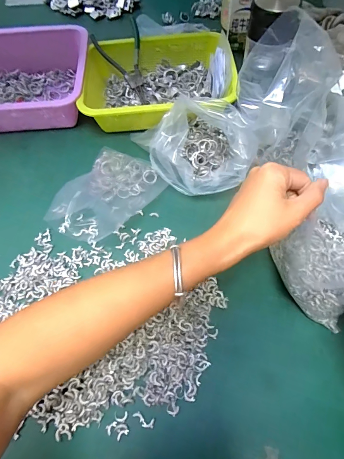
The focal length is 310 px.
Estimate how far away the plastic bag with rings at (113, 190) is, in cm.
48.4
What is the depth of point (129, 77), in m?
0.55
